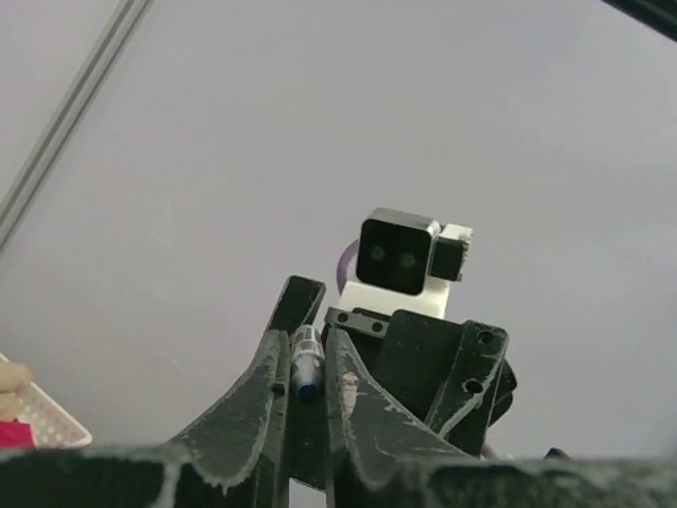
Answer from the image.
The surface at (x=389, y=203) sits 821 millimetres from the camera.
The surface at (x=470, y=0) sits 809 millimetres from the camera.
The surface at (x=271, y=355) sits 119 millimetres from the camera.
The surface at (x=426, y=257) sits 322 millimetres from the camera.
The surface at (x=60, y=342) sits 892 millimetres from the camera.
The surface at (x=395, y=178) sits 821 millimetres from the camera.
